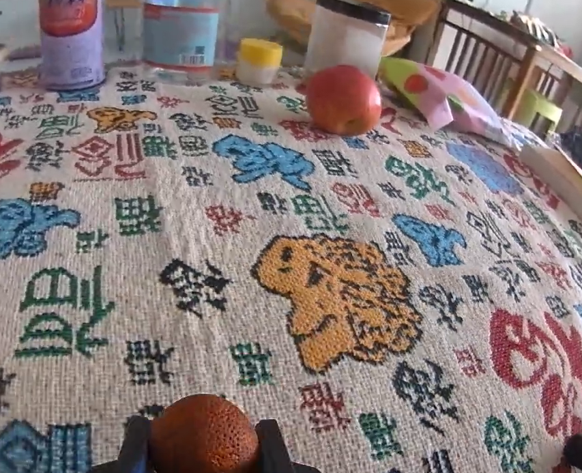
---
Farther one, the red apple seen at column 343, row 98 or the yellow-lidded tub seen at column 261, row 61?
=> The yellow-lidded tub.
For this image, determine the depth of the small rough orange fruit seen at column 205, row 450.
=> About 91 mm.
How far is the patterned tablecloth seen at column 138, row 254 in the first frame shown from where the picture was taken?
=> About 208 mm.
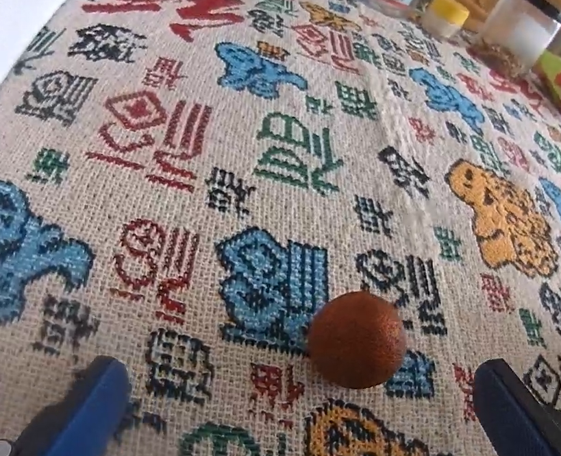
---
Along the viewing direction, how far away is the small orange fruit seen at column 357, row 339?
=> About 121 mm.
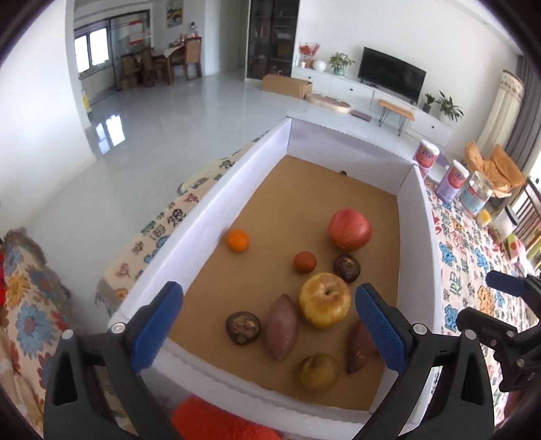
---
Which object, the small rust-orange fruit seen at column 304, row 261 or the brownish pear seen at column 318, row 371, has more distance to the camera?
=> The small rust-orange fruit.
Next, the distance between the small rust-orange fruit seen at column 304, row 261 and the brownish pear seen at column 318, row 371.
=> About 142 mm.
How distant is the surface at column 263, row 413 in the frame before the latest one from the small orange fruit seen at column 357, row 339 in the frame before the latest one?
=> About 38 mm.
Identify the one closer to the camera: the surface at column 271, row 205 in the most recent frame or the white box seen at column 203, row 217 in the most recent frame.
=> The white box seen at column 203, row 217 in the most recent frame.
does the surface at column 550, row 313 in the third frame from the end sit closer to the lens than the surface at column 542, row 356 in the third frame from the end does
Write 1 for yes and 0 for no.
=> 0
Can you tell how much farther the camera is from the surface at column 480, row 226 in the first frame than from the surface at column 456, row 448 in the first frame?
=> About 159 mm.
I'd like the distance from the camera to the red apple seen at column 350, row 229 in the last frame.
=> About 284 mm.
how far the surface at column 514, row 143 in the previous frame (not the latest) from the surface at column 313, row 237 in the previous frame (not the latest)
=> About 249 mm.
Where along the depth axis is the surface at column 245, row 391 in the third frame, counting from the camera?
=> About 126 mm.
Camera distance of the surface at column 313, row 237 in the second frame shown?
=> About 176 mm.
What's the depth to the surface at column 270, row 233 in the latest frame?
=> About 330 mm.
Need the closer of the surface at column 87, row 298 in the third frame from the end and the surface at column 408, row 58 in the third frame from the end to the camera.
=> The surface at column 87, row 298 in the third frame from the end.
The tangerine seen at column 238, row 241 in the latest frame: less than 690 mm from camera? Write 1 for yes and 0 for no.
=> 1
